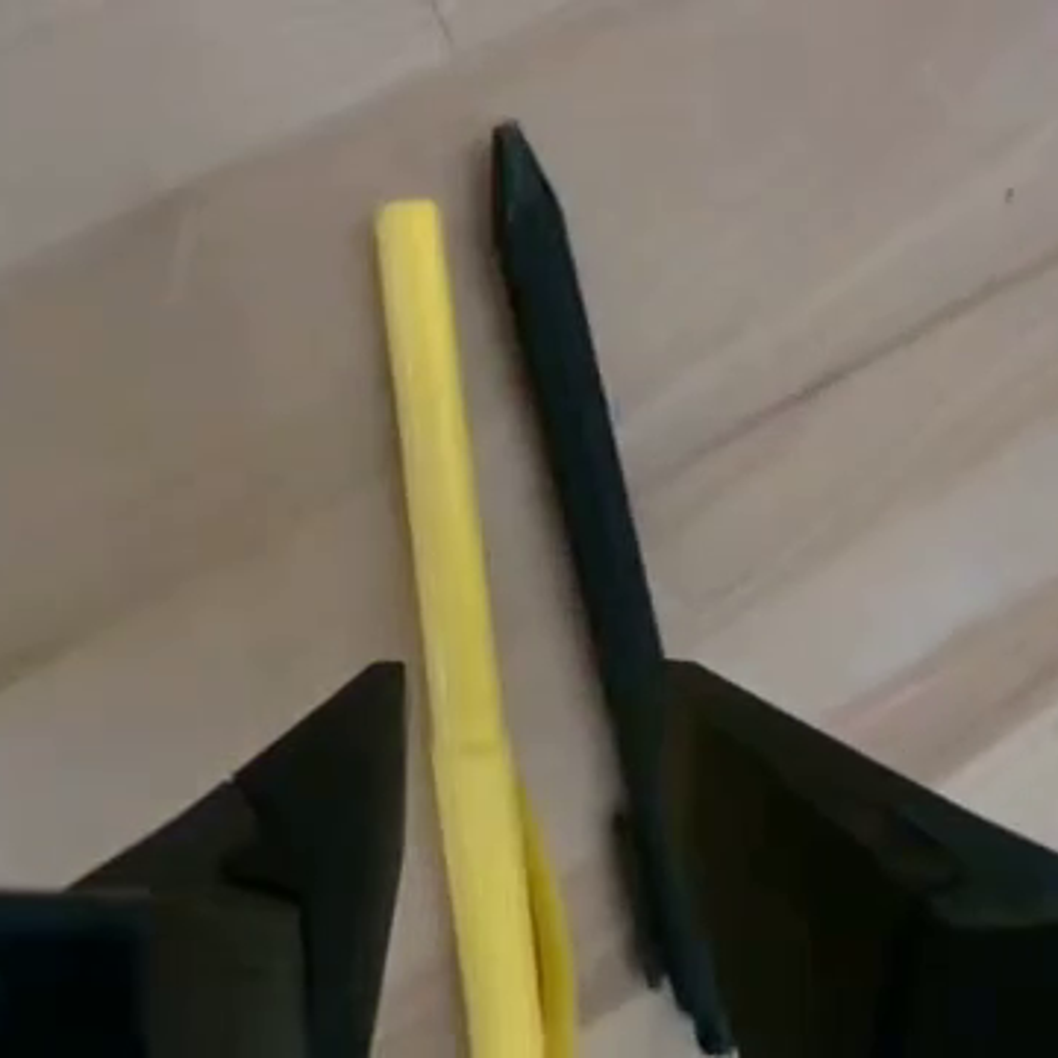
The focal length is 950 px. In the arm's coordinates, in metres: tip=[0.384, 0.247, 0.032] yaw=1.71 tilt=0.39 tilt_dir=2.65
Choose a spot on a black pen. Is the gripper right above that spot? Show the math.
Black pen: at (586, 504)
Spot straight below the gripper: (466, 655)
Offset right in the image ~ 0.018 m
Offset up in the image ~ 0.022 m
Image right, in the arm's axes = (cos(yaw), sin(yaw)) = (cos(1.71), sin(1.71)) = (-0.139, 0.990)
Image up, in the arm's axes = (-sin(yaw), cos(yaw)) = (-0.990, -0.139)
Move = offset right * image right + offset up * image up = 0.018 * (-0.139, 0.990) + 0.022 * (-0.990, -0.139) = (-0.024, 0.015) m
New position = tip + move = (0.384, 0.247) + (-0.024, 0.015) = (0.360, 0.262) m
Length of the move = sqrt((-0.024)**2 + 0.015**2) = 0.028 m
Lined up (within 0.02 m)? 0.028 >= 0.02, so no
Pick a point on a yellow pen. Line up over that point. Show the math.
Yellow pen: at (448, 589)
Spot straight below the gripper: (466, 655)
Offset right in the image ~ -0.003 m
Offset up in the image ~ 0.009 m
Image right, in the arm's axes = (cos(yaw), sin(yaw)) = (cos(1.71), sin(1.71)) = (-0.139, 0.990)
Image up, in the arm's axes = (-sin(yaw), cos(yaw)) = (-0.990, -0.139)
Move = offset right * image right + offset up * image up = -0.003 * (-0.139, 0.990) + 0.009 * (-0.990, -0.139) = (-0.008, -0.004) m
New position = tip + move = (0.384, 0.247) + (-0.008, -0.004) = (0.376, 0.243) m
Length of the move = sqrt((-0.008)**2 + (-0.004)**2) = 0.009 m
Already lined up (within 0.02 m)? 0.009 < 0.02, so yes
